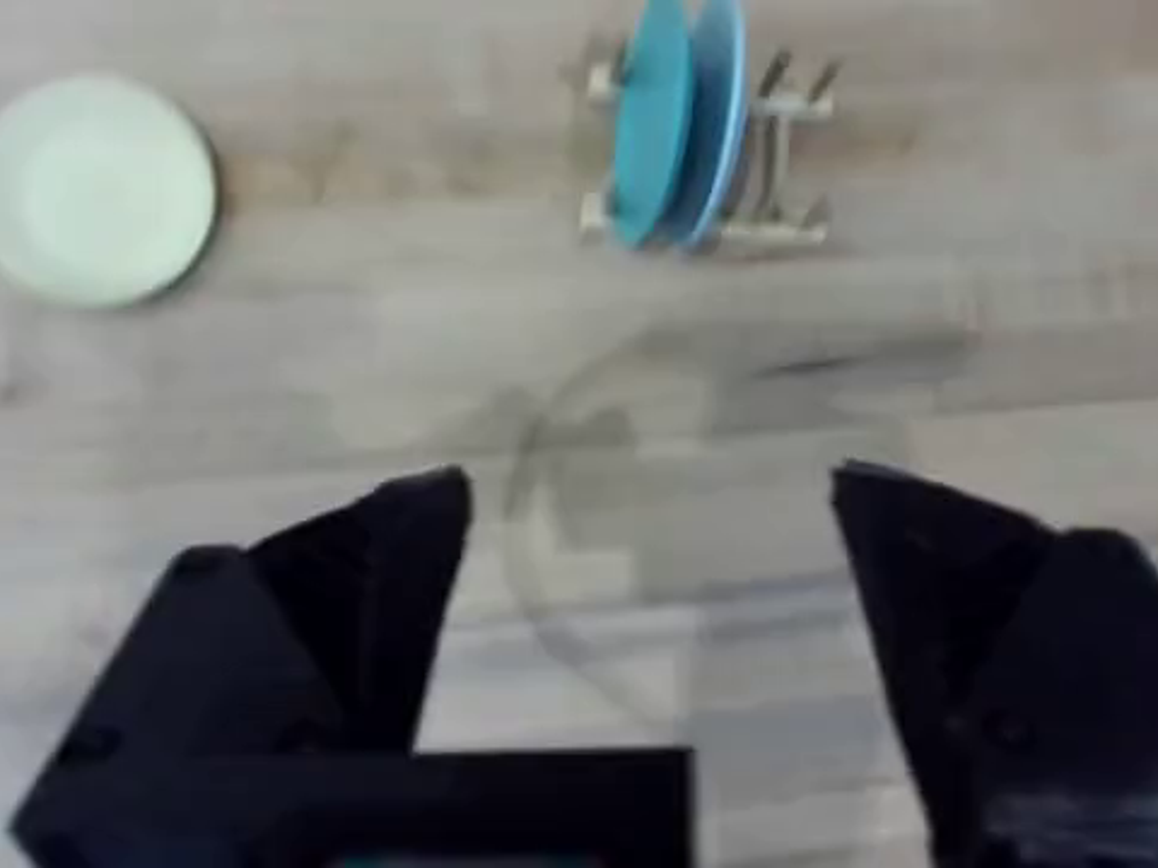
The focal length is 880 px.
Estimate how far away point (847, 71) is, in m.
0.47
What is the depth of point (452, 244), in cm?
45.6
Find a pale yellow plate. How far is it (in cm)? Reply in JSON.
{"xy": [90, 172], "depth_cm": 43.8}
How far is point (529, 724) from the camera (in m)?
0.46
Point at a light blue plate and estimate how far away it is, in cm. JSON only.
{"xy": [659, 59], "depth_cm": 37.4}
